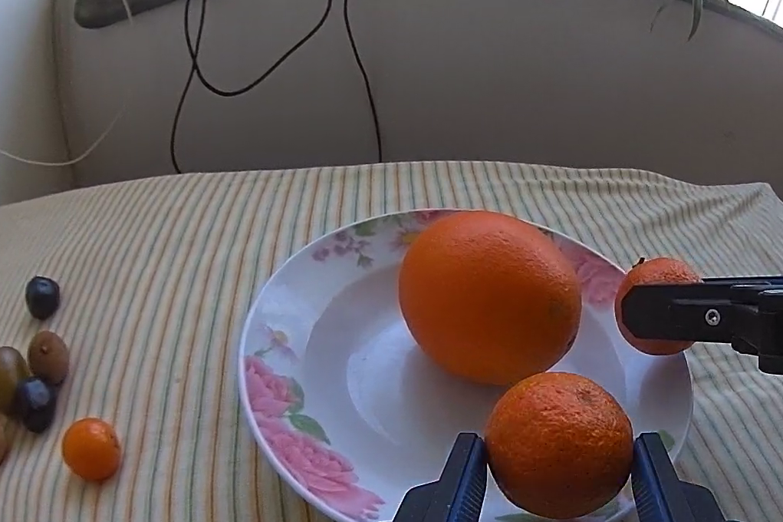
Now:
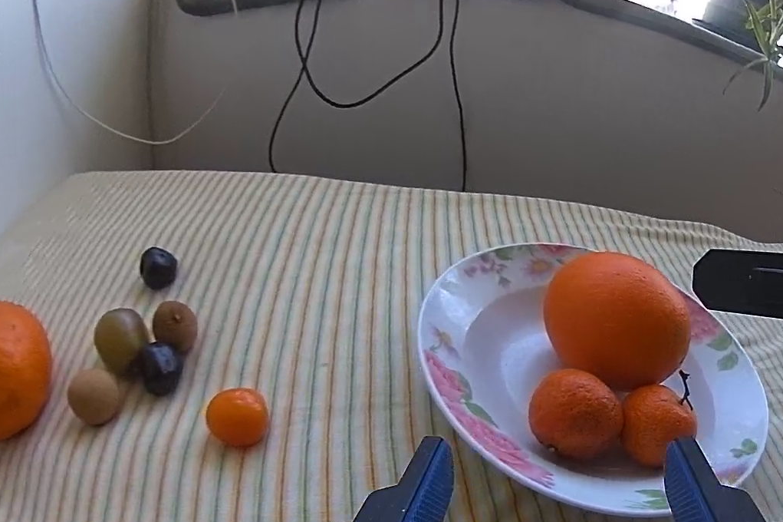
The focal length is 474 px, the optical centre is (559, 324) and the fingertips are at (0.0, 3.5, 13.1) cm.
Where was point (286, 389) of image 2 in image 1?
[141, 412]
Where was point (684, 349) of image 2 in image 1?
[574, 323]
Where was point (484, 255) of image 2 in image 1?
[340, 233]
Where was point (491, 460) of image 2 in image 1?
[295, 488]
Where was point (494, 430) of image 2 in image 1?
[321, 447]
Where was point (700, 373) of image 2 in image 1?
[610, 346]
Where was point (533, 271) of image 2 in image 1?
[401, 244]
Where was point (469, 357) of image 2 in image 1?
[311, 357]
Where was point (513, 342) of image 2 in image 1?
[378, 332]
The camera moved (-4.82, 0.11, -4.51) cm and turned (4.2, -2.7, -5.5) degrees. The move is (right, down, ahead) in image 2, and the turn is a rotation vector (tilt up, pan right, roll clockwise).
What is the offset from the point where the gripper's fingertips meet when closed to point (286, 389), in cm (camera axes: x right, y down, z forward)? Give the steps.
In image 1: (141, 412)
Lens distortion: too large to triangulate
Estimated depth ≈ 18.8 cm
Right of the camera ≈ -12.4 cm
Down from the camera ≈ 2.9 cm
Offset = (right, down, depth) − fingertips = (-12.4, 2.9, 18.8) − (0.0, 3.5, 13.1) = (-12.4, -0.6, 5.7) cm
Between the fingers? no
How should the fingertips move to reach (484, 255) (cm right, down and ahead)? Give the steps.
In image 1: (340, 233)
Lens distortion: too large to triangulate
Estimated depth ≈ 25.4 cm
Right of the camera = (x − centre x) × depth / focal length = (484 − 559) × 25.4 / 474 = -4.0 cm
Down from the camera = (y − centre y) × depth / focal length = (255 − 324) × 25.4 / 474 = -3.7 cm
Offset = (right, down, depth) − fingertips = (-4.0, -3.7, 25.4) − (0.0, 3.5, 13.1) = (-4.0, -7.2, 12.3) cm
Between the fingers? no
